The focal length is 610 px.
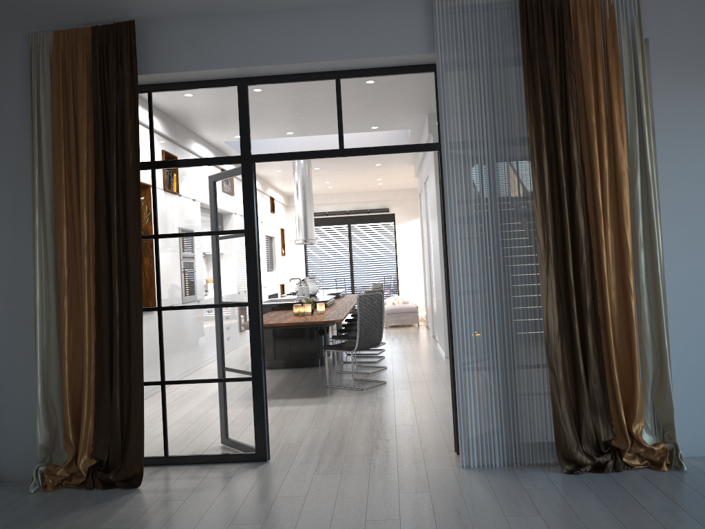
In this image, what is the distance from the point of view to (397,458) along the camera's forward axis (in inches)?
164

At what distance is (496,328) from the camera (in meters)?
3.92

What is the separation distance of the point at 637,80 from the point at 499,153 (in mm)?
985

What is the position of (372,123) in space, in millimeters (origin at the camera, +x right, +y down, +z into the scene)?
(142, -874, 4272)

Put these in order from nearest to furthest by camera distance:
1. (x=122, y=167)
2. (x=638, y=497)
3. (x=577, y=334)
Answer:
(x=638, y=497)
(x=577, y=334)
(x=122, y=167)

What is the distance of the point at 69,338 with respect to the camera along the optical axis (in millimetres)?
4014

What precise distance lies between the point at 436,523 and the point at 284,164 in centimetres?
933

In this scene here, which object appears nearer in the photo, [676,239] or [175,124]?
[676,239]

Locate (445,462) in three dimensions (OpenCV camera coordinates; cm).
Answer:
(62, 141, 403)

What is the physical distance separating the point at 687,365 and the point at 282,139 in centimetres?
307

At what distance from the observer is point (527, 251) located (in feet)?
13.0

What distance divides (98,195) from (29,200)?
21.1 inches

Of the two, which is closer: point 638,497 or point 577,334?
point 638,497

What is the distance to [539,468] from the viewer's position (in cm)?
382

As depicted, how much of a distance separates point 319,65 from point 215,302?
179 cm

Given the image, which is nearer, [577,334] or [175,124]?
[577,334]

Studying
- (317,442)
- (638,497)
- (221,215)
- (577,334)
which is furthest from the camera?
(317,442)

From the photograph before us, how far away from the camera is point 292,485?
375 cm

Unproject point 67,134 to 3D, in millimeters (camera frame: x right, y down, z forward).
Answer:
(-1924, -769, 4126)

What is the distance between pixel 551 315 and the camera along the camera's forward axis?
3.75 metres

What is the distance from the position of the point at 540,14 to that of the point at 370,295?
3573 mm

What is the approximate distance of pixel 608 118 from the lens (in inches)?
154

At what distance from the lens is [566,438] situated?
3.68 m
